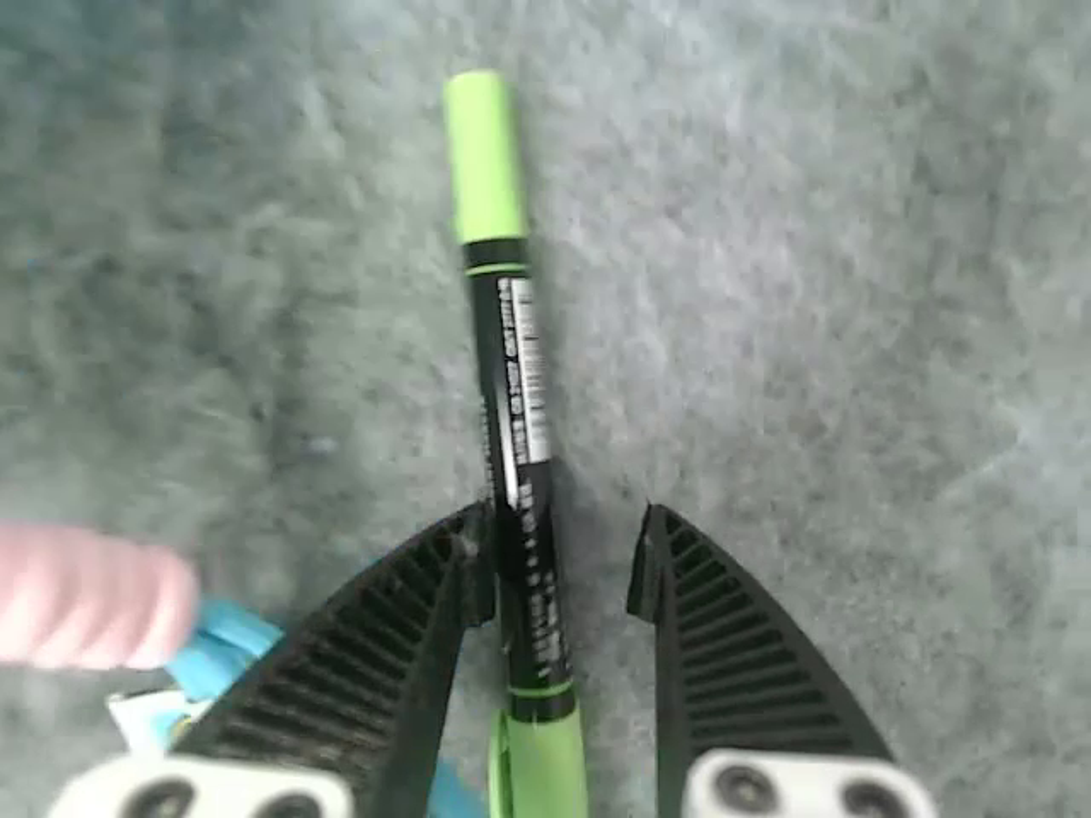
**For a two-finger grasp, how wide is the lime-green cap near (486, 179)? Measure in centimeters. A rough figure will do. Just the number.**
1

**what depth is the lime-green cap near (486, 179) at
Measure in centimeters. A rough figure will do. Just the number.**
13

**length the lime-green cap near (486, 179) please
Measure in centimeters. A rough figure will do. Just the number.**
3

